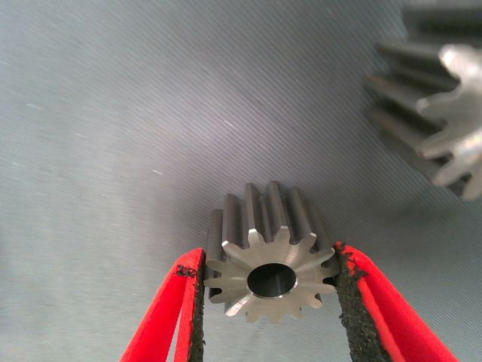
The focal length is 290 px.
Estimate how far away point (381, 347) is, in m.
0.061
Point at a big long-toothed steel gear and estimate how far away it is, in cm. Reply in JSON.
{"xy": [268, 253], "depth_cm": 8.0}
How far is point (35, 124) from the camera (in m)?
0.086
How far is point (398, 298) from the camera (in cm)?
6.6
